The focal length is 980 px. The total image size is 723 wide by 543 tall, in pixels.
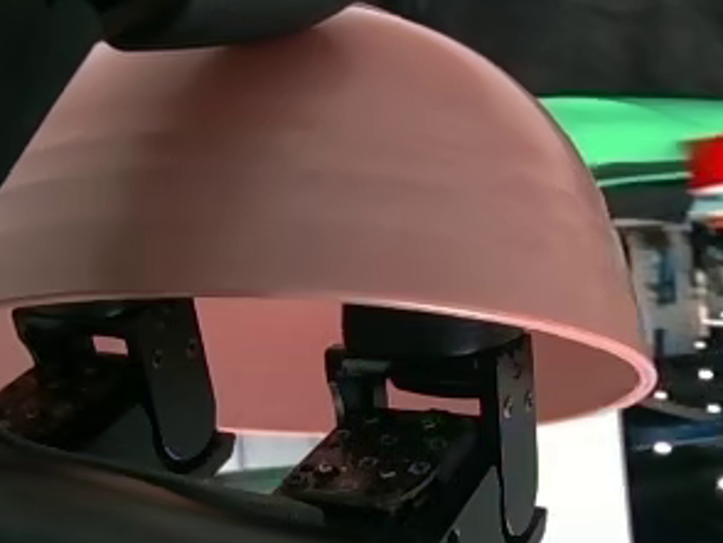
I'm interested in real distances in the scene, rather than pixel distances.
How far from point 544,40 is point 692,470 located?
507.8 cm

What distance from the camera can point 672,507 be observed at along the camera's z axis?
537.9 centimetres

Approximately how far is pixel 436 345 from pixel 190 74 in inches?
1.87

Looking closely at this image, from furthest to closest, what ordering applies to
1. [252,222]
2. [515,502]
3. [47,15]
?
[515,502], [252,222], [47,15]

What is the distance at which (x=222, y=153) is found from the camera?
0.370 feet

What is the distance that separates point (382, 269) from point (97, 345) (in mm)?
44

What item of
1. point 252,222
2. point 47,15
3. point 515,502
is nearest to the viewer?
point 47,15

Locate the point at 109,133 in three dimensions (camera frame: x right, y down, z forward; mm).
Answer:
(-30, -16, 116)

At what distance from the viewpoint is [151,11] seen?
0.099 m

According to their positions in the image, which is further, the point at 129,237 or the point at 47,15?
the point at 129,237

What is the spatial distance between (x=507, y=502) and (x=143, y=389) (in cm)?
5.0

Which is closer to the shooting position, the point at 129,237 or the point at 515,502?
the point at 129,237

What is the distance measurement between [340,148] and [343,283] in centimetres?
1.7

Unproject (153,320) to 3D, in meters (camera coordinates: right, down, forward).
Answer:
(-0.027, 0.007, 0.129)

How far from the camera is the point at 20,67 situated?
0.082 meters

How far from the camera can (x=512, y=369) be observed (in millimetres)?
135

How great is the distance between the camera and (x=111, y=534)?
6.8 centimetres

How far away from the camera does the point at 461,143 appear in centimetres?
12.3

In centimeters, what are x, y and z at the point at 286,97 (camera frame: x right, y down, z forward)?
(-0.9, -2.1, 11.7)

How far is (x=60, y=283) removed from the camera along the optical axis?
0.111 metres

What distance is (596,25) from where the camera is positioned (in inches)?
29.96
